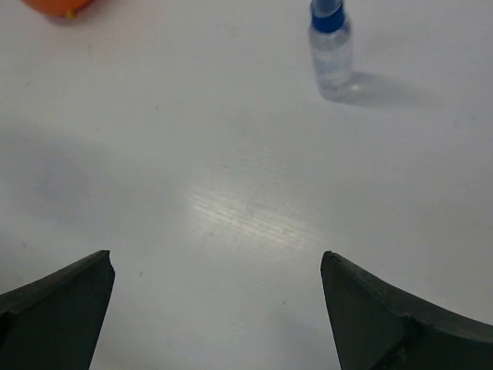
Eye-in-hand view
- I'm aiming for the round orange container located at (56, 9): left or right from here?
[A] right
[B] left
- [B] left
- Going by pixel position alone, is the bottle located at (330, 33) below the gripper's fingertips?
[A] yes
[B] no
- [B] no
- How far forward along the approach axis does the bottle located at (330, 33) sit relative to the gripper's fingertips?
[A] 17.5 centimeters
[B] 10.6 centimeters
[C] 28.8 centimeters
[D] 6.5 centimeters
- [A] 17.5 centimeters
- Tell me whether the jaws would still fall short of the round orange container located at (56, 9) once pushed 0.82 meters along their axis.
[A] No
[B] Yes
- [A] No
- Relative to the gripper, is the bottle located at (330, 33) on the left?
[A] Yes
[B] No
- [B] No
